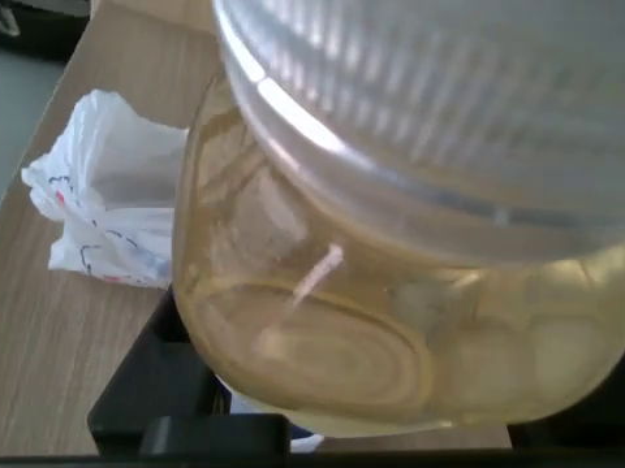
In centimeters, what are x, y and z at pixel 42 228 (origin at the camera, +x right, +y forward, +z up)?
(-21.8, 34.2, 0.5)

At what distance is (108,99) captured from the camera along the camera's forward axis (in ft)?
1.105

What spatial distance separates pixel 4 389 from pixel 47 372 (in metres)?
0.024

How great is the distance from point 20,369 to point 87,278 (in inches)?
3.17

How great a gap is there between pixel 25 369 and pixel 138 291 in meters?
0.093

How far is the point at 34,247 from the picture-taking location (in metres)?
0.329

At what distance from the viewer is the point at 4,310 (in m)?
0.291

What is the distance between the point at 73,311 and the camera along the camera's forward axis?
1.021 feet

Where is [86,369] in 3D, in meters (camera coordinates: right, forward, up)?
(-0.153, 0.289, -0.093)

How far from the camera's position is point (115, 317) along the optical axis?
321 millimetres

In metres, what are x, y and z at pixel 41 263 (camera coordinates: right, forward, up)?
(-0.207, 0.323, -0.022)

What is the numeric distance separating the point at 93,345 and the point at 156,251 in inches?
3.16

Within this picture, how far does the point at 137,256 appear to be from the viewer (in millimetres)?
309

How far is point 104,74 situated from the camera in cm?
50.2

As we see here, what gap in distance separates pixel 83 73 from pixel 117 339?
0.338 metres

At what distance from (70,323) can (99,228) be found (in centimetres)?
7.2

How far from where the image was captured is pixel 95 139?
12.19 inches

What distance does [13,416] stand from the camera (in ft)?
0.837
